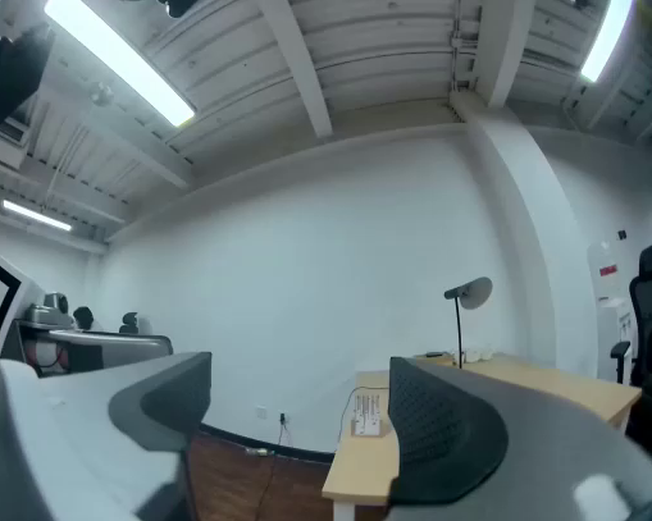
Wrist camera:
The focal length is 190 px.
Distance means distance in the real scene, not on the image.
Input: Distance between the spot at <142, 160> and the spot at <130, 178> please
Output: 3.5 ft
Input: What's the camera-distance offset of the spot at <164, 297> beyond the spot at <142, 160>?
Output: 1.3 ft
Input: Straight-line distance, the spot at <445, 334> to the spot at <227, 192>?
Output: 7.8 ft
